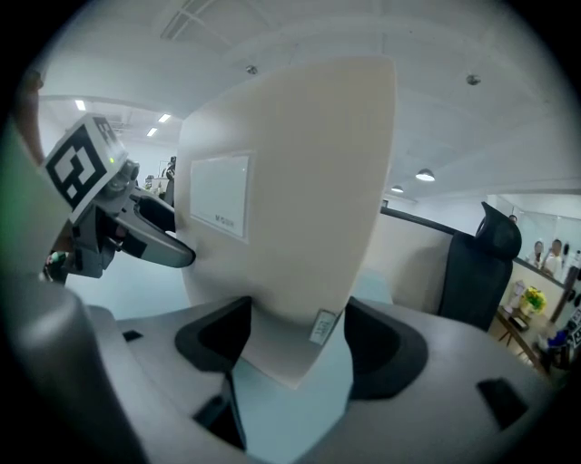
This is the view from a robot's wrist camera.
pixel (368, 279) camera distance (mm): 461
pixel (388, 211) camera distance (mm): 511
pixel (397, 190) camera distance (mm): 5426
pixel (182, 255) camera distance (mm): 138
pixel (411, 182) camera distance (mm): 4813
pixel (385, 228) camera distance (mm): 518
